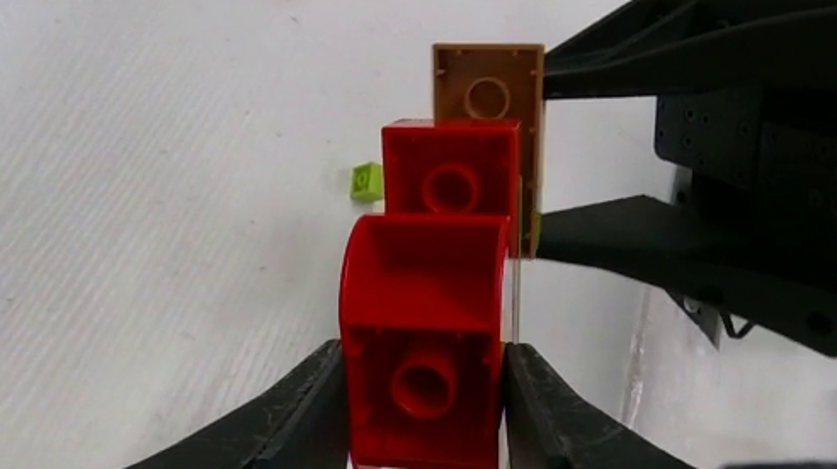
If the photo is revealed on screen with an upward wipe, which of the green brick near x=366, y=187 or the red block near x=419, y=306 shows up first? The red block
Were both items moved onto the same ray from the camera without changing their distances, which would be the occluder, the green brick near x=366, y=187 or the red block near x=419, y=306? The red block
